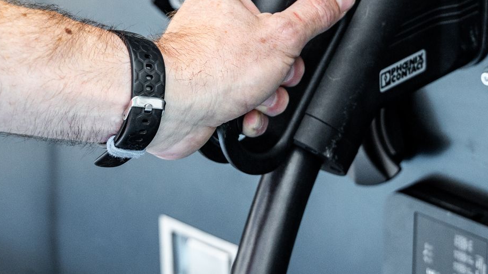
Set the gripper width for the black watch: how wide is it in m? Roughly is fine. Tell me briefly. roughly 0.02m
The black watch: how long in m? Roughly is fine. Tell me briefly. Best guess, 0.07m.
